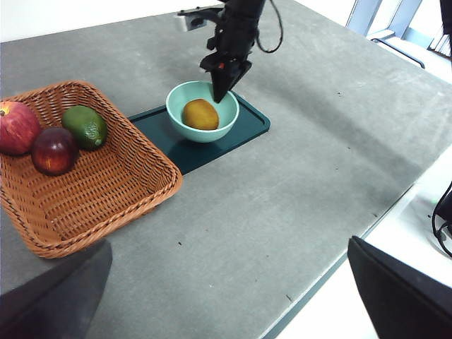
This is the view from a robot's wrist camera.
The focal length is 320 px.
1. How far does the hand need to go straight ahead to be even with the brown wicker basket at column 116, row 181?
Approximately 33.5cm
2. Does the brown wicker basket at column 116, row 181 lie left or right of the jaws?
Left
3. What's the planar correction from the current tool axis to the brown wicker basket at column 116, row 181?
Left: 17.1cm, down: 11.2cm
